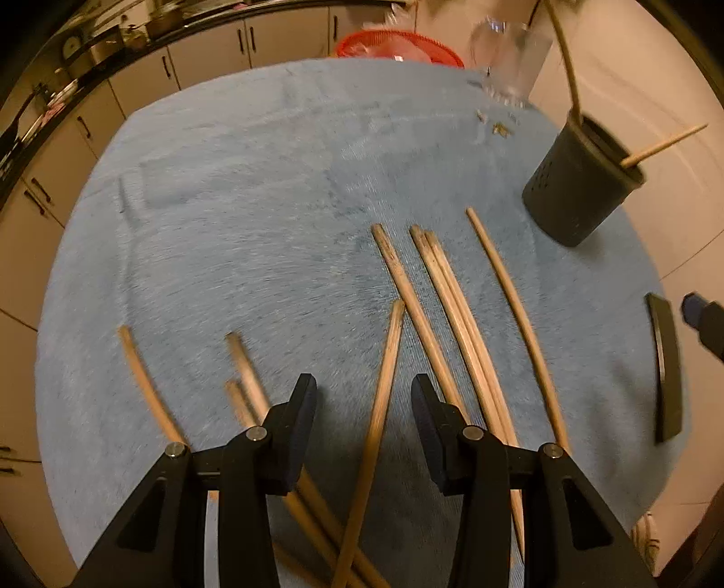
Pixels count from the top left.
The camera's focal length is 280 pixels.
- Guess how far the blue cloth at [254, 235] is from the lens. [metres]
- Its depth is about 0.157 metres.
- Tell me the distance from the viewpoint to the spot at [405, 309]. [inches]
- The spot at [405, 309] sits about 5.8 inches away.
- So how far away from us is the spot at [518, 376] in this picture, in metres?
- Approximately 0.136 metres.
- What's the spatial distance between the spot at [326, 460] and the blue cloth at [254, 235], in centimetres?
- Around 13.3 centimetres, point to point.
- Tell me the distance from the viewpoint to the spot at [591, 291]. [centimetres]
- Estimated at 16.5 centimetres.
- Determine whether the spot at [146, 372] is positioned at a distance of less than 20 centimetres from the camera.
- yes
